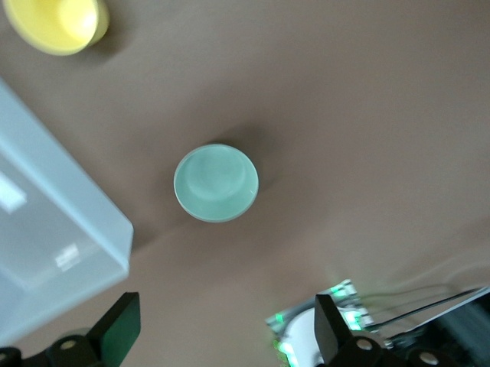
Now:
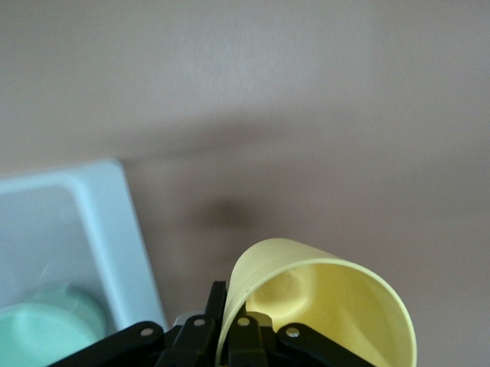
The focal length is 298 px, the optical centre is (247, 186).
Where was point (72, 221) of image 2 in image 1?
out of view
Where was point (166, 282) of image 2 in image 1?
[74, 144]
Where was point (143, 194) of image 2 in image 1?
[11, 72]
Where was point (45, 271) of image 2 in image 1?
out of view
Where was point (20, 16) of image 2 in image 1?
out of view
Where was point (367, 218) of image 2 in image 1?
[204, 28]
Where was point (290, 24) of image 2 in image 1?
out of view
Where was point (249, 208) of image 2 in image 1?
[101, 54]
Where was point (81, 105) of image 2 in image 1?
out of view
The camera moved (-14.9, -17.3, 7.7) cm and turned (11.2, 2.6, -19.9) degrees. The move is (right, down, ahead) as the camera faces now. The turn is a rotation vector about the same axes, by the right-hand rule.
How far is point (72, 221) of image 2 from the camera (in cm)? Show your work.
Same point in image 1: out of view, so can't triangulate
Depth ≈ 30.9 cm
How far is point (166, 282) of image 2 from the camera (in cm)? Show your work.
Same point in image 1: (74, 144)
Lens distortion: small
Corrected for the turn = (74, 144) rotated by (-11.2, -2.6, 19.9) degrees = (76, 143)
Shift in y = 143 − 282 = -139 px
Pixels from centre = 143 − 186 = -43 px
Depth = (focal length × move down − pixels from centre × move ahead) / shift = (298 × (-17.3) − (-43) × 7.7) / (-139) = (-5155.4 − (-331.1)) / (-139) = -4824.3 / (-139) = 34.7 cm
